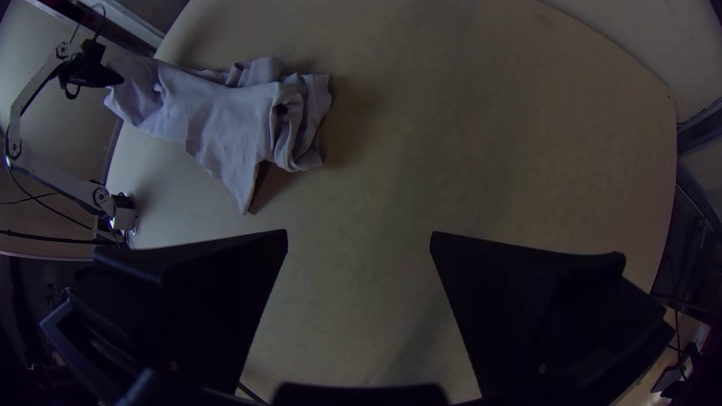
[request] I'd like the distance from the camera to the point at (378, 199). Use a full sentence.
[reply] In this image, the depth of the point at (378, 199) is roughly 27.8 centimeters.
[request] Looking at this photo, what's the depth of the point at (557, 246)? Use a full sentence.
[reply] The point at (557, 246) sits 21.5 centimeters from the camera.
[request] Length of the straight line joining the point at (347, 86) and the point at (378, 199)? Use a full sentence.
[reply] The real-world distance between the point at (347, 86) and the point at (378, 199) is approximately 14.6 centimeters.
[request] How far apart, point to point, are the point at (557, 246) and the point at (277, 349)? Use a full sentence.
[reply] In the real scene, the point at (557, 246) and the point at (277, 349) are separated by 37.2 centimeters, point to point.
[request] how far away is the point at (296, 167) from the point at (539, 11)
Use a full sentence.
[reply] The direct distance between the point at (539, 11) and the point at (296, 167) works out to 41.3 centimeters.
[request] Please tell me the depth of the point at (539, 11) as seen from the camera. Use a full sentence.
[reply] The distance from the camera to the point at (539, 11) is 25.8 centimeters.
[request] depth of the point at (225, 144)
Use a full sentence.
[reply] The point at (225, 144) is at a depth of 32.6 centimeters.
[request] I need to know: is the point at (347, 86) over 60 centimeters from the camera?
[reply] Nope.
